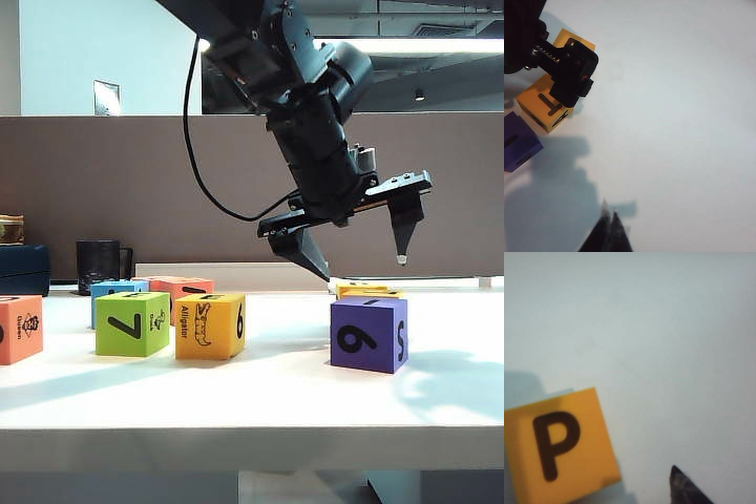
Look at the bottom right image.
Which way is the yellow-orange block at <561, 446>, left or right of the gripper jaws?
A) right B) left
B
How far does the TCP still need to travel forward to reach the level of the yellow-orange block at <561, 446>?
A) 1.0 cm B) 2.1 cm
B
